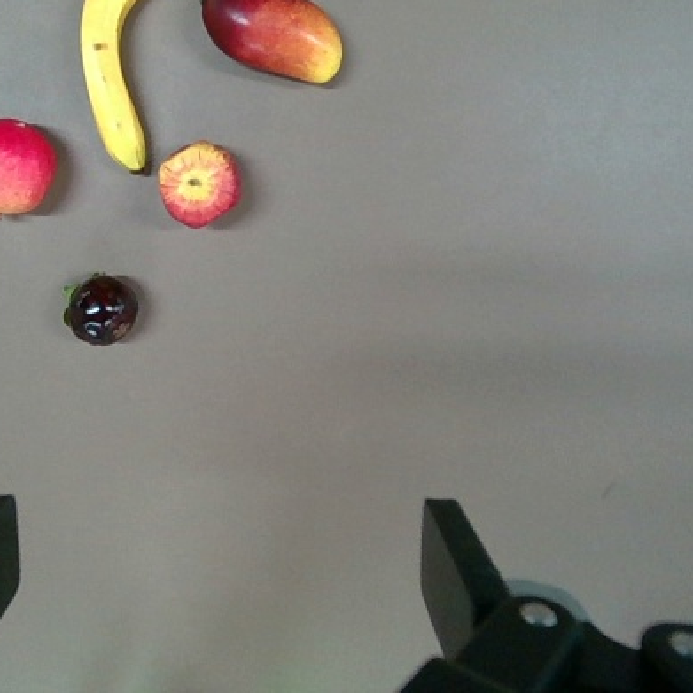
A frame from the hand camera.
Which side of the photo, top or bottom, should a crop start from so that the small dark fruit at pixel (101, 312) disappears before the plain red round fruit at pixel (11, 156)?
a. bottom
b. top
a. bottom
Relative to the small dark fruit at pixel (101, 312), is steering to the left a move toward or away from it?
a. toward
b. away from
a. toward
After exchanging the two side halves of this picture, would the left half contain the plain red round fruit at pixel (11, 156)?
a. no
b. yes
a. no
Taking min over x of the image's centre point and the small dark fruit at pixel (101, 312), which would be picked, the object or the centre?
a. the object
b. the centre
a. the object
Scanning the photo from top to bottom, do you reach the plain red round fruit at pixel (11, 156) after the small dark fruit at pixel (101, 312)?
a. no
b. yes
a. no
